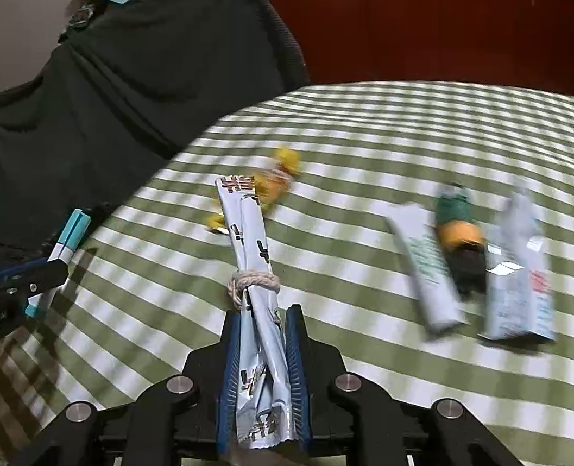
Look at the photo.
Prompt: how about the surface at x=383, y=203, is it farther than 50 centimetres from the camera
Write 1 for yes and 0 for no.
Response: 0

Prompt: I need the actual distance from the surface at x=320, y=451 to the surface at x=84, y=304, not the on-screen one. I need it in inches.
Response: About 8.1 inches.

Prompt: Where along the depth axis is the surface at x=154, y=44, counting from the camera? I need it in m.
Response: About 1.101 metres.

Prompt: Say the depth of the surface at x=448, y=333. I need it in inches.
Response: About 5.8 inches.

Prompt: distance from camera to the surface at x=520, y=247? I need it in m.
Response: About 0.141 metres.

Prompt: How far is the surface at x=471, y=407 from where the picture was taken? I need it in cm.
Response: About 11.8 centimetres.

